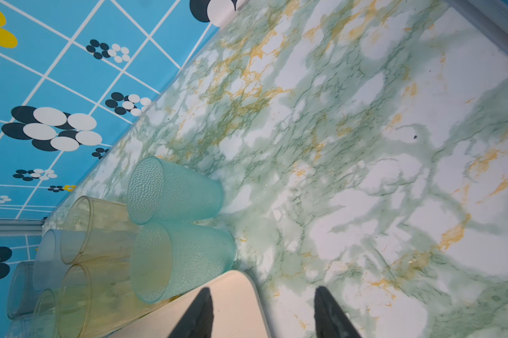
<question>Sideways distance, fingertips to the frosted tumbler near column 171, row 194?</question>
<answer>104 mm to the left</answer>
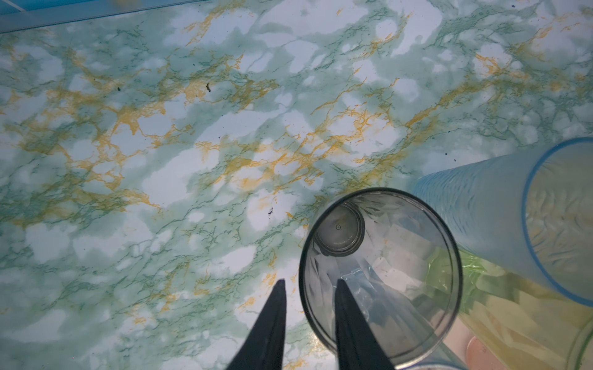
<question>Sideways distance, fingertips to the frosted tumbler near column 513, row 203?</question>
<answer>111 mm to the right</answer>
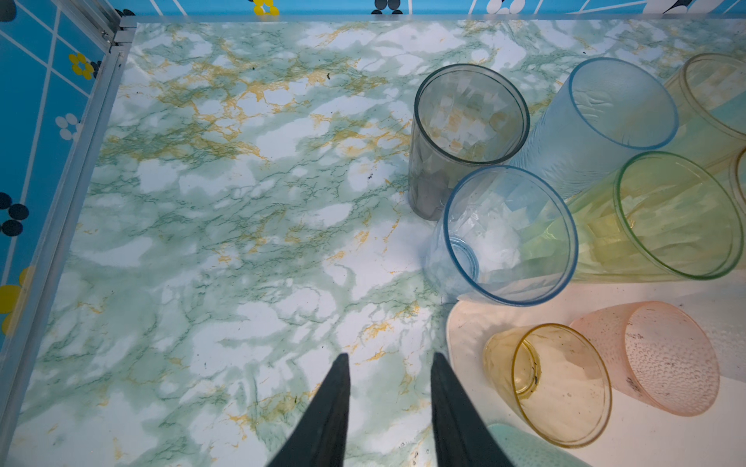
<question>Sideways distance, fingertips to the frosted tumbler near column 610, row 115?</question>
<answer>204 mm to the right</answer>
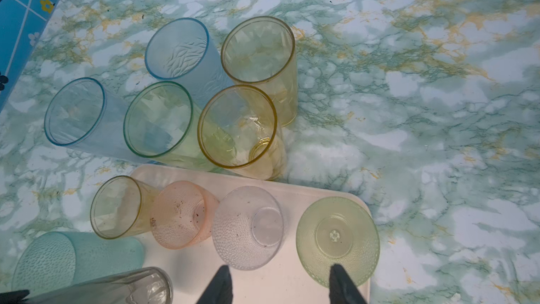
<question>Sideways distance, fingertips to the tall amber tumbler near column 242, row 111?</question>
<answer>41 mm to the left</answer>
